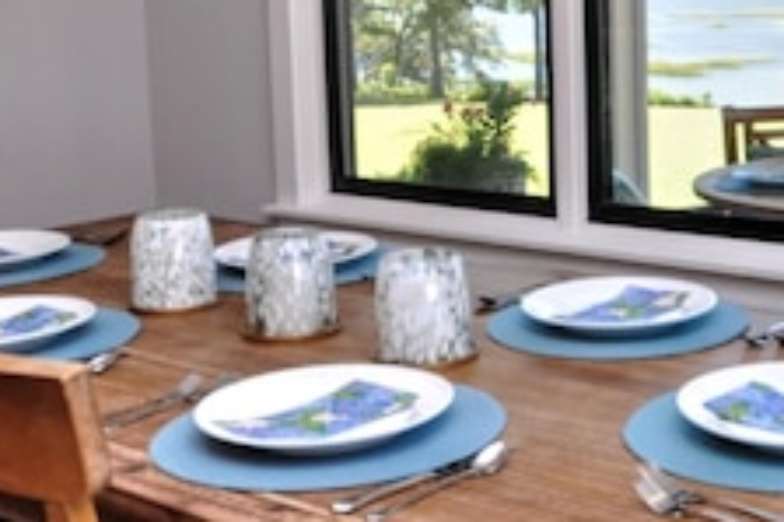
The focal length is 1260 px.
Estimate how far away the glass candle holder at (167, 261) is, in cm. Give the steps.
Opposite edges: (173, 207), (173, 314)
Actual span ≈ 15.5 cm
Span in the image = 314 - 207 = 107 px
Distance = focal length · actual span / span in the image = 1260 · 15.5 / 107 = 182.5 cm
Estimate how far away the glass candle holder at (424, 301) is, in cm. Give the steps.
Opposite edges: (426, 246), (426, 369)
Actual span ≈ 15.2 cm
Span in the image = 369 - 246 = 123 px
Distance = focal length · actual span / span in the image = 1260 · 15.2 / 123 = 155.7 cm
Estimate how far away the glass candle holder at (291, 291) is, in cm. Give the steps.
Opposite edges: (291, 227), (291, 343)
Actual span ≈ 15.4 cm
Span in the image = 343 - 227 = 116 px
Distance = focal length · actual span / span in the image = 1260 · 15.4 / 116 = 167.3 cm
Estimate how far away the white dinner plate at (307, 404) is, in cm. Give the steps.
Opposite edges: (192, 409), (448, 409)
Actual span ≈ 27.6 cm
Span in the image = 448 - 192 = 256 px
Distance = focal length · actual span / span in the image = 1260 · 27.6 / 256 = 135.8 cm
